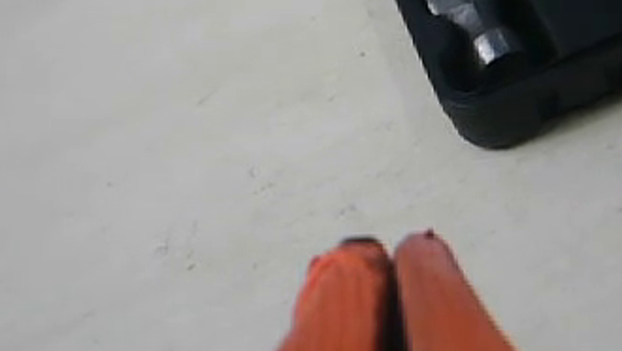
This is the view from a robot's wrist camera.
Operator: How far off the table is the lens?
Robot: It's 24.3 centimeters up.
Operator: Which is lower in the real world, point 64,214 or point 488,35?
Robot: It's point 64,214.
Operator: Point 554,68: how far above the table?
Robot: It's 3.2 centimeters up.
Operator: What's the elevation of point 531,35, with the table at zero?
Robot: Its height is 3.0 centimeters.
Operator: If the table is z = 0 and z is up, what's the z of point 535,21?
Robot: Its height is 3.4 centimeters.
